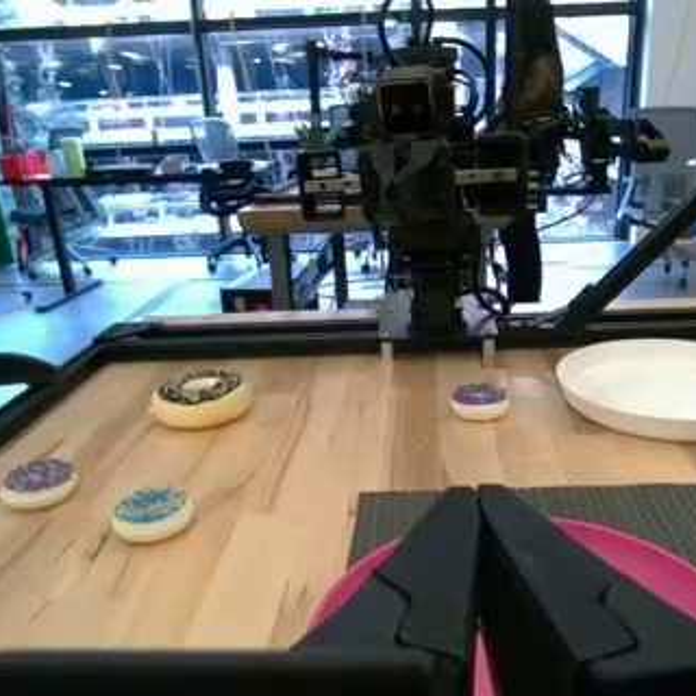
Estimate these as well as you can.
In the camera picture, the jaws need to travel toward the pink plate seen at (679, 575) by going down.
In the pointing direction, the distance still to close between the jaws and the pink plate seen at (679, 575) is 19.5 cm.
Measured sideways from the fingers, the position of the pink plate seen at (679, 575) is 11.7 cm right.
